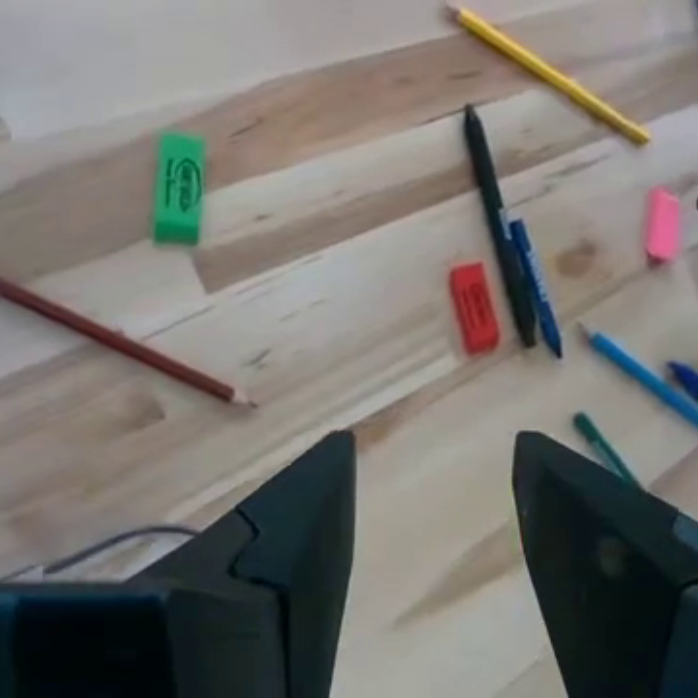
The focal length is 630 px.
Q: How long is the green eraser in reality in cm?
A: 5.0
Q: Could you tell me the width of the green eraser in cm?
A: 2.0
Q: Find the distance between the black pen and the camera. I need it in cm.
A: 36.0
